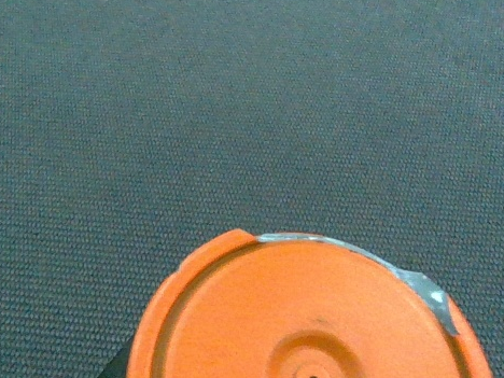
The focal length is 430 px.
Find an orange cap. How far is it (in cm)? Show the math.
Position in the image: (297, 361)
Endpoints: (130, 358), (484, 358)
Apparent size = 484 - 130 = 354 px
True size ≈ 5.3 cm
Distance = focal length * true size / apparent size = 430 * 5.3 / 354 = 6.4 cm
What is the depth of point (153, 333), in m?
0.065
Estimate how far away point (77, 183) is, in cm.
16.8
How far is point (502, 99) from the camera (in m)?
0.201
